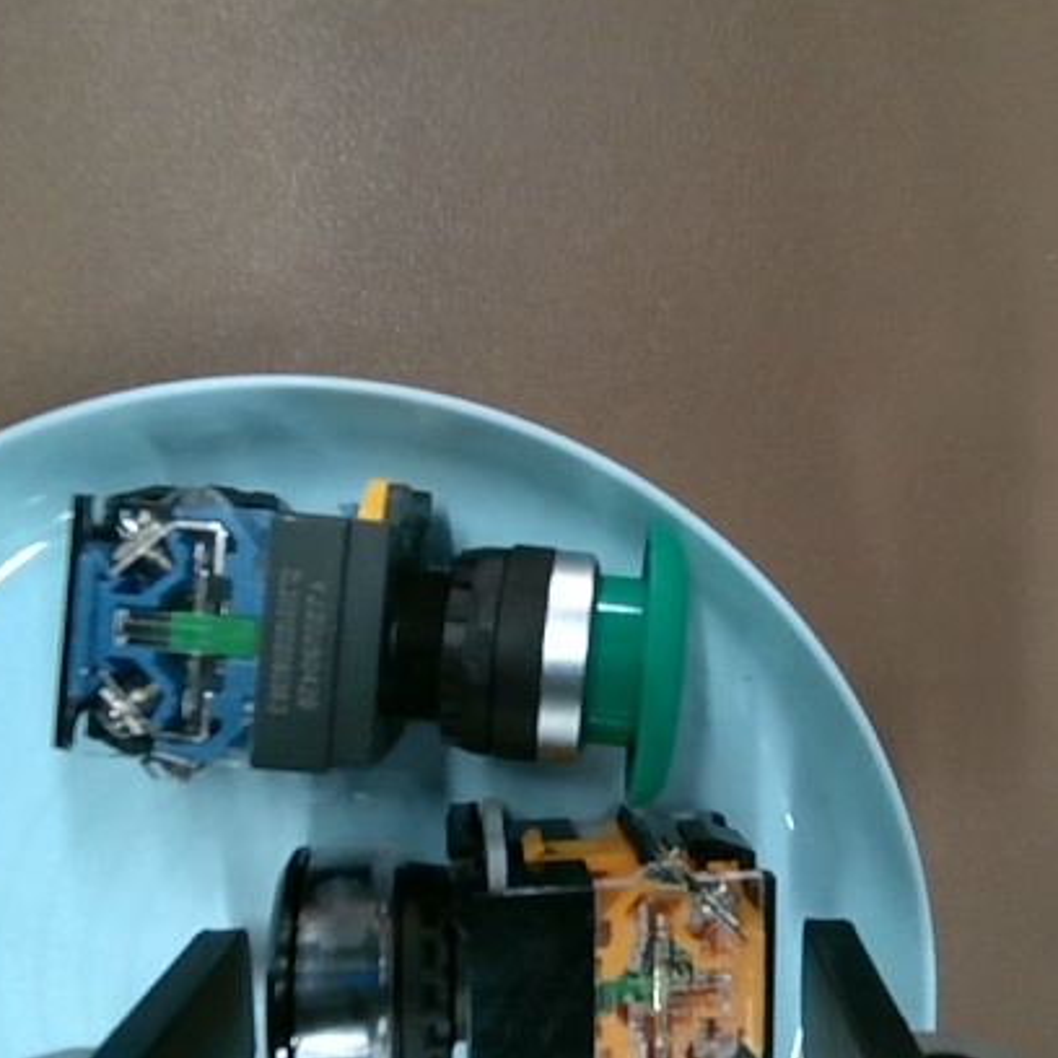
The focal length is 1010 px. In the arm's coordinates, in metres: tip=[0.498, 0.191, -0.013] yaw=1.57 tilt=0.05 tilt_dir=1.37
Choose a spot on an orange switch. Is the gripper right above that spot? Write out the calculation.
Orange switch: pixel (535, 978)
Where the gripper would land: (531, 951)
Gap right in the picture ≈ 0.002 m
Gap up in the picture ≈ 0.012 m, after correcting for the viewing angle (in raw pixels, the point is below the landing spot)
Picture right, in the arm's axes = (cos(yaw), sin(yaw)) = (cos(1.57), sin(1.57)) = (0.001, 1.000)
Picture up, in the arm's axes = (-sin(yaw), cos(yaw)) = (-1.000, 0.001)
Move = gap right · picture right + gap up · picture up = 0.002 · (0.001, 1.000) + 0.012 · (-1.000, 0.001) = (-0.012, 0.002) m
Goal = tip + move = (0.498, 0.191) + (-0.012, 0.002) = (0.486, 0.193) m
Distance to move = √((-0.012)² + 0.002²) = 0.012 m
Lined up (within 0.02 m)? 0.012 < 0.02, so yes
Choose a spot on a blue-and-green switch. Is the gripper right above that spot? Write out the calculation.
Blue-and-green switch: pixel (366, 646)
Where the gripper would land: (531, 951)
Gap right in the picture ≈ -0.018 m
Gap up in the picture ≈ 0.056 m
Picture right, in the arm's axes = (cos(yaw), sin(yaw)) = (cos(1.57), sin(1.57)) = (0.001, 1.000)
Picture up, in the arm's axes = (-sin(yaw), cos(yaw)) = (-1.000, 0.001)
Move = gap right · picture right + gap up · picture up = -0.018 · (0.001, 1.000) + 0.056 · (-1.000, 0.001) = (-0.056, -0.018) m
Goal = tip + move = (0.498, 0.191) + (-0.056, -0.018) = (0.442, 0.173) m
Distance to move = √((-0.056)² + (-0.018)²) = 0.059 m
Lined up (within 0.02 m)? 0.059 ≥ 0.02, so no
